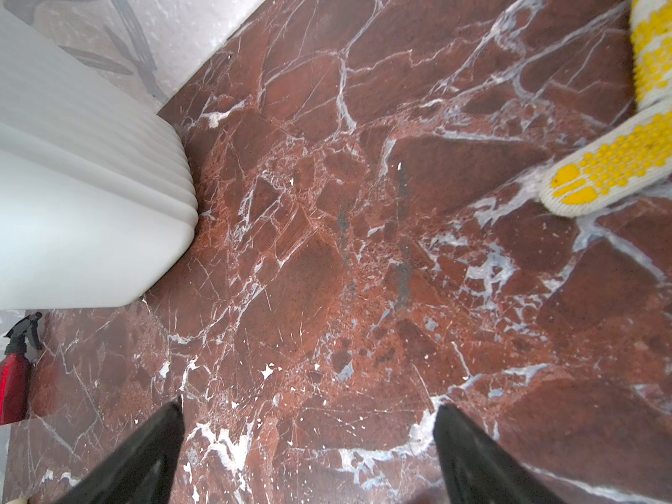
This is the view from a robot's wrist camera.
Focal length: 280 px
axial distance tip to the yellow-dotted glove located at [616, 166]: 84 millimeters
sideways and up-down end effector shift to the yellow-dotted glove located at [616, 166]: Right: 160 millimeters / up: 60 millimeters
